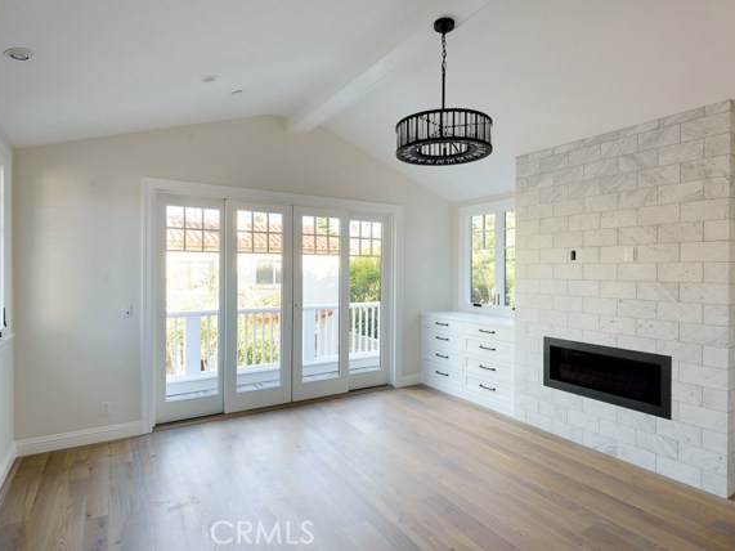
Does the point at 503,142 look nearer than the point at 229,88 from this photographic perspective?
No

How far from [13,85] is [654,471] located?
4825 millimetres

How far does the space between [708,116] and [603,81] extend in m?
0.73

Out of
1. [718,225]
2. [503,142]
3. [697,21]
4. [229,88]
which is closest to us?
[697,21]

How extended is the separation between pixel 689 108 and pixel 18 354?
5347mm

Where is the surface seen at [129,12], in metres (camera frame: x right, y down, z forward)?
(-1.05, -1.17, 1.95)

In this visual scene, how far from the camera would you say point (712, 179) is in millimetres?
2880

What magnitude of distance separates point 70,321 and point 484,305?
433cm

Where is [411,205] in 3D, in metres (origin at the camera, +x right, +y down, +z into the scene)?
(0.57, -0.90, 5.60)

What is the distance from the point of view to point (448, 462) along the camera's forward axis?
11.0ft

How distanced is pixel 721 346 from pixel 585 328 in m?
0.97

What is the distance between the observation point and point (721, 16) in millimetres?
2318

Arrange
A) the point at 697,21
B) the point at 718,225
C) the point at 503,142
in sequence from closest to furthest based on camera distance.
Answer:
the point at 697,21 → the point at 718,225 → the point at 503,142

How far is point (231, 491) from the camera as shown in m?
2.93

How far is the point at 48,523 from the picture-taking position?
8.53 feet

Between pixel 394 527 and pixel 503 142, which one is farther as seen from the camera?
pixel 503 142

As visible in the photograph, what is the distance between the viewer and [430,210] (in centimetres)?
574

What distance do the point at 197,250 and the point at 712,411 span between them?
173 inches

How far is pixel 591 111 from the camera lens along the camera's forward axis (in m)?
3.33

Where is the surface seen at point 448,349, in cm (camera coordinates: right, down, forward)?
(99, 90, 525)

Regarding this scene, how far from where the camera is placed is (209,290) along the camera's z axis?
4396 millimetres

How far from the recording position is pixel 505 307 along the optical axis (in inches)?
202

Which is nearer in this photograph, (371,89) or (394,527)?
(394,527)
